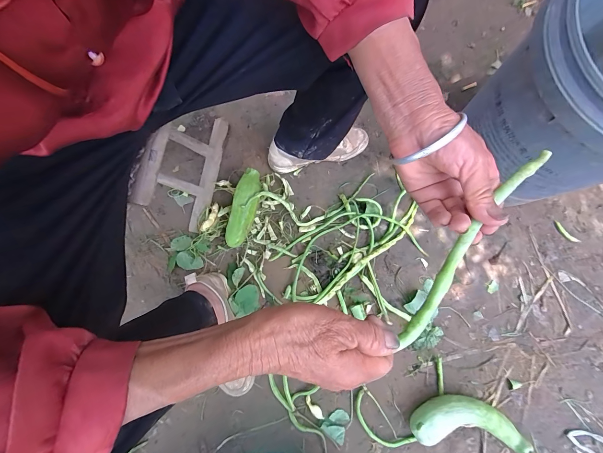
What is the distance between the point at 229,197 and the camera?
65.9 centimetres

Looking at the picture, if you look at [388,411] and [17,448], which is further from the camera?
[388,411]

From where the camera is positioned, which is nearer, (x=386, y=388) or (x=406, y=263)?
(x=386, y=388)

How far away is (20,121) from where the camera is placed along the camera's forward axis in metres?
0.182

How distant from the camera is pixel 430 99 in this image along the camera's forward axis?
22.7cm

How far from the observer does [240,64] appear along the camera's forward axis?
12.92 inches

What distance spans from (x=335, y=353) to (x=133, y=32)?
331 millimetres

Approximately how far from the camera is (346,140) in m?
0.649

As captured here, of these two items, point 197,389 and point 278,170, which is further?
point 278,170

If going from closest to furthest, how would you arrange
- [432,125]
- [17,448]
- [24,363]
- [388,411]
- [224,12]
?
[17,448]
[24,363]
[432,125]
[224,12]
[388,411]

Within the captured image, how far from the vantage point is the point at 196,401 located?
0.551 metres

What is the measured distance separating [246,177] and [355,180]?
10.34 inches

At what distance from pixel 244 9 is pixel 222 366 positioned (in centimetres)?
36.0

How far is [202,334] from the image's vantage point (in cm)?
19.5

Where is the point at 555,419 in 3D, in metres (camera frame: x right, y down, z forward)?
(0.503, 0.380, 0.542)

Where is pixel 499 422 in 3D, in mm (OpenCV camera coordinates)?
(362, 357, 500)

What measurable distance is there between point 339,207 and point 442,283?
42.7cm

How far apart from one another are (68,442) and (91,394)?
0.024 m

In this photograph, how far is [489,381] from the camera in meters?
0.559

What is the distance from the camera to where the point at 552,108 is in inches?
13.99

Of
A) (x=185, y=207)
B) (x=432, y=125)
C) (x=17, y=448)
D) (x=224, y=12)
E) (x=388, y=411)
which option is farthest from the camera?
(x=185, y=207)

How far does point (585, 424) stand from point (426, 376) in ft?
1.005

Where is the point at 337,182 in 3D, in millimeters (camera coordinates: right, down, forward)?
(87, -108, 667)
